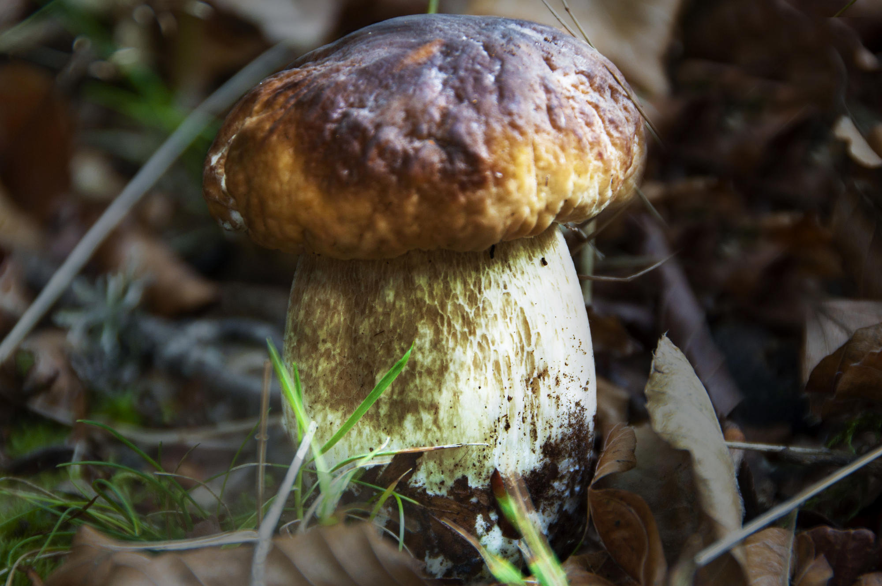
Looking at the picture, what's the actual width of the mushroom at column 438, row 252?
about 9.6 centimeters
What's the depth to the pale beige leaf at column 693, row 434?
about 16.2 centimeters
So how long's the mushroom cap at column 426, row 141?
about 9.5 centimeters
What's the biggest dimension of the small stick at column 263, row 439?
about 3.4 centimeters
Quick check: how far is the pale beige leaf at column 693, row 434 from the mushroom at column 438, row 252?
about 7.2 centimeters
